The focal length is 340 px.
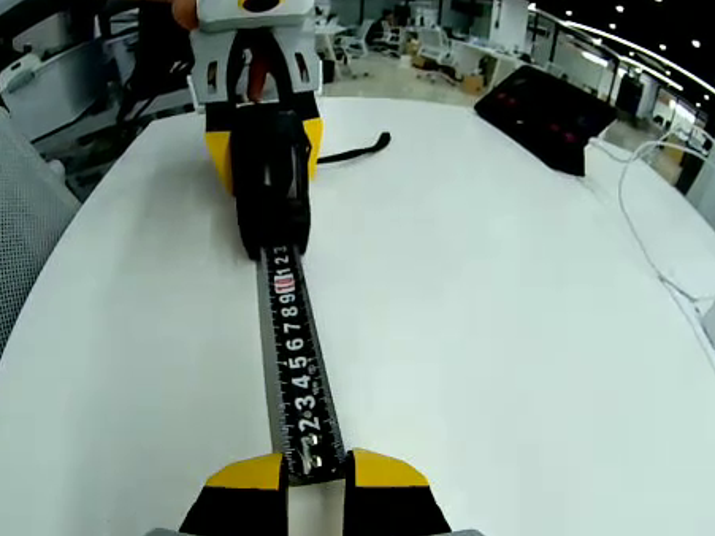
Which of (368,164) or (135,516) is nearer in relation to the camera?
(135,516)

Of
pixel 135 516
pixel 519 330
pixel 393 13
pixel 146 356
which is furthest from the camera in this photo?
pixel 393 13

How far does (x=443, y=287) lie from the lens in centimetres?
20.3

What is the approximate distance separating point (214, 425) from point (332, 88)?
3478mm

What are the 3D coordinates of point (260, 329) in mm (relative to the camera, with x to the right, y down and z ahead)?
(-50, 32, 168)

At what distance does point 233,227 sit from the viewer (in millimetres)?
230

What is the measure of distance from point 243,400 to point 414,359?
0.086 metres

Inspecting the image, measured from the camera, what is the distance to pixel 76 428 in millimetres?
108

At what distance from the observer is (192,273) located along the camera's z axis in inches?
7.61

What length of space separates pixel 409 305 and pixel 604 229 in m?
0.268

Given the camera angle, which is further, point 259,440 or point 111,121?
point 111,121

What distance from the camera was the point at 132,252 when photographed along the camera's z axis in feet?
0.667

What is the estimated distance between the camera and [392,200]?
0.270 m

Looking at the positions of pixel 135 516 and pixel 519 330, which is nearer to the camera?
pixel 135 516

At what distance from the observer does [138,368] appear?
0.461 feet

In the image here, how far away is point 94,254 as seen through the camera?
199 millimetres

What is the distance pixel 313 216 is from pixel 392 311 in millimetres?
101

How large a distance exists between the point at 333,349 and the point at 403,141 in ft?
0.931

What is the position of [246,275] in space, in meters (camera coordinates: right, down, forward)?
(-0.067, 0.004, 0.197)

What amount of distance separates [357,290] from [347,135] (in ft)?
0.795

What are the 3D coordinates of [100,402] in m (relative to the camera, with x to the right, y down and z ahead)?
(-0.128, 0.067, 0.122)

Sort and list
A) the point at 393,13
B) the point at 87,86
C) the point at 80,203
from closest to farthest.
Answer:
the point at 80,203 → the point at 87,86 → the point at 393,13

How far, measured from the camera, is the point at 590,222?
0.963 feet
